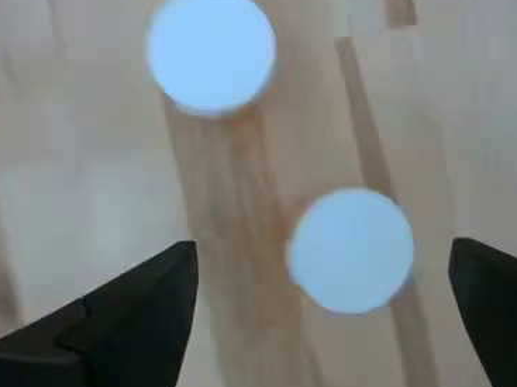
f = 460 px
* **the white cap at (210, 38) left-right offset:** 4 cm to the left.
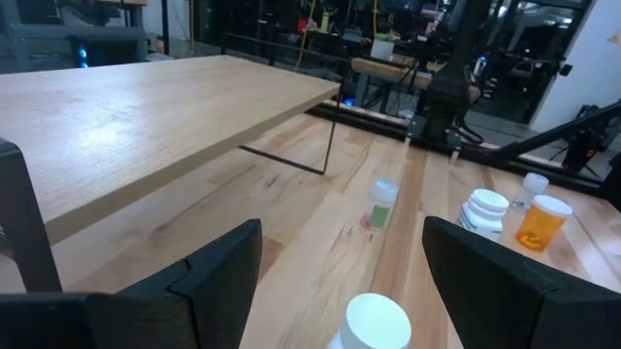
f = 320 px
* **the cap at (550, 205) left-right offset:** 30 cm to the right.
